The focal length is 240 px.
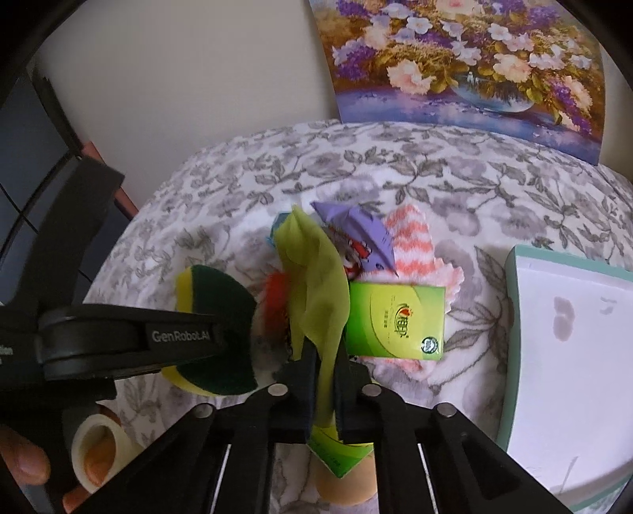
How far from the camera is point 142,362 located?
5.8 centimetres

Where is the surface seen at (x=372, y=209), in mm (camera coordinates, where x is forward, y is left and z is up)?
(270, -61, 80)

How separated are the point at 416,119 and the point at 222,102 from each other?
0.506 metres

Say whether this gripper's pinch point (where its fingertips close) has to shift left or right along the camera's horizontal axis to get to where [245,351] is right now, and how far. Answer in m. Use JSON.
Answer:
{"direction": "left", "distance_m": 0.057}

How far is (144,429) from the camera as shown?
0.186 metres

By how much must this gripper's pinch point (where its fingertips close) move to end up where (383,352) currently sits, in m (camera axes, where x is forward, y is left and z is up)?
(0.011, -0.037, -0.008)

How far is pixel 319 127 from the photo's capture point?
444 mm

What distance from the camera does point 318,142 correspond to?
0.403 metres

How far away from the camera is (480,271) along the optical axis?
7.57 inches

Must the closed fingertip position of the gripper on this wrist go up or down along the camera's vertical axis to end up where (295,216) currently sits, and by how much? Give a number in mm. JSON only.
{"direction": "up", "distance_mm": 81}

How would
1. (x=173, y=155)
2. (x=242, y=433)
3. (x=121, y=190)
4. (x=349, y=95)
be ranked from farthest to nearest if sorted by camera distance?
(x=121, y=190) > (x=173, y=155) > (x=349, y=95) > (x=242, y=433)

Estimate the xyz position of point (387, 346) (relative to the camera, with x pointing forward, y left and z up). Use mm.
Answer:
(140, -40, -41)

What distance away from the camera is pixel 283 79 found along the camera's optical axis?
16.56 inches

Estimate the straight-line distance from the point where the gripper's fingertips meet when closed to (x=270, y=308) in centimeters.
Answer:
6.6

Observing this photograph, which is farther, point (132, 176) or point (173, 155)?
point (132, 176)

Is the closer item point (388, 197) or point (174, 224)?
point (388, 197)

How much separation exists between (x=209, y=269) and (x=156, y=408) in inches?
7.29

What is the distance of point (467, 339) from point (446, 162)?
0.233m

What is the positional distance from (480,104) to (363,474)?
21.41 inches

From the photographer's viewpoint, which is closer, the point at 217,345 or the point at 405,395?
the point at 217,345

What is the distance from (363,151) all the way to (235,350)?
0.341 m

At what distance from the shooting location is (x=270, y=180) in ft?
1.204

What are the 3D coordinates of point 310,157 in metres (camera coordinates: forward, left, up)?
(0.377, 0.017, 0.205)

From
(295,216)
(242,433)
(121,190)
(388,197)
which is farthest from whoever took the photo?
(121,190)

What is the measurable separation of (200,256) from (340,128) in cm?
35.7

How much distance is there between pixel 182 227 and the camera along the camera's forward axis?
373mm

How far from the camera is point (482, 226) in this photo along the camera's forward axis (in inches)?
8.50
